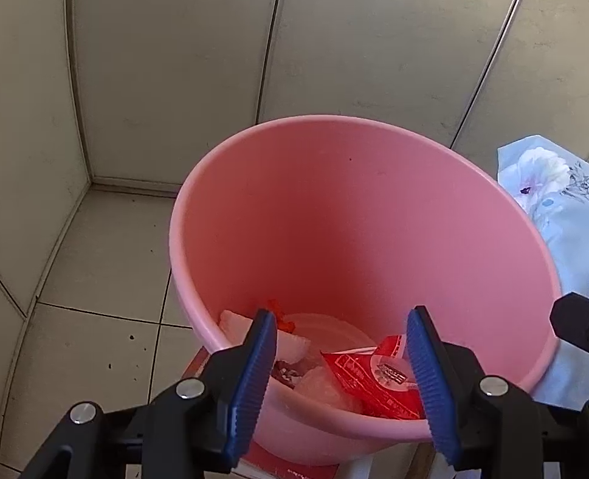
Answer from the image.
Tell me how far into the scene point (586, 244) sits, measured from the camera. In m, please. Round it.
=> 0.22 m
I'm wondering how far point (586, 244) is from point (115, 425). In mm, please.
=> 306 mm
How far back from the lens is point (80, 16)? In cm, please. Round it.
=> 49 cm
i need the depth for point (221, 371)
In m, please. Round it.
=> 0.09 m
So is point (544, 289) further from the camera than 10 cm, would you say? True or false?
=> true
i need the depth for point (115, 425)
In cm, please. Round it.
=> 7 cm
